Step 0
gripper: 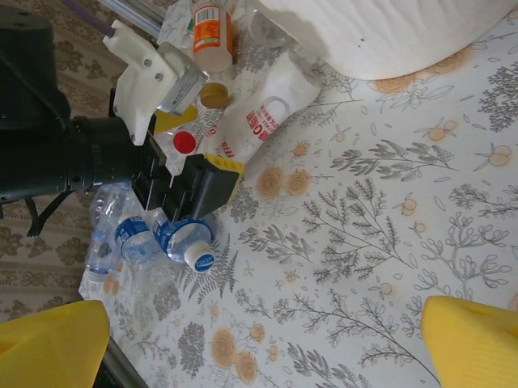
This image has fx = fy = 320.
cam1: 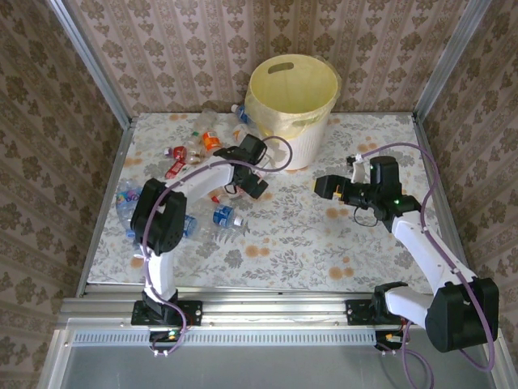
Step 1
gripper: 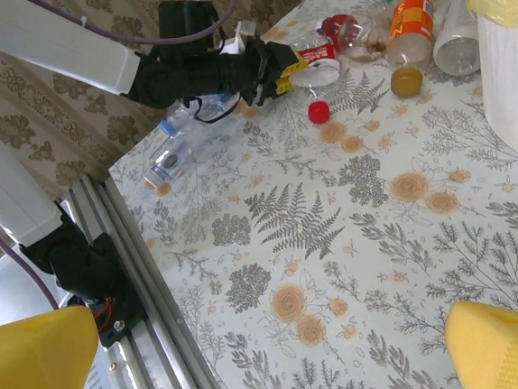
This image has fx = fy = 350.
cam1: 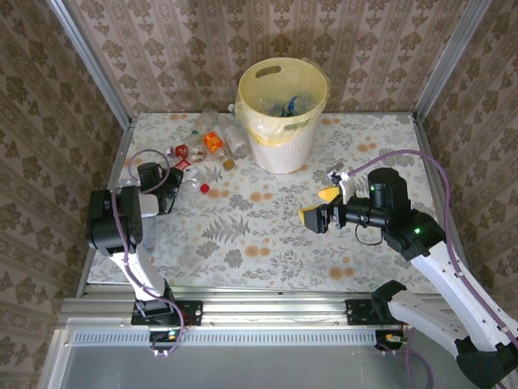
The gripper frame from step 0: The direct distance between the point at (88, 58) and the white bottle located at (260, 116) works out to 599 millimeters.
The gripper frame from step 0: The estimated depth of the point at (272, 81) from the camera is 331 millimeters.
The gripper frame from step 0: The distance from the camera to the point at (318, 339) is 277 millimeters.
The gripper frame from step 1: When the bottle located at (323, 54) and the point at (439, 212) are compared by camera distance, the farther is the bottle located at (323, 54).
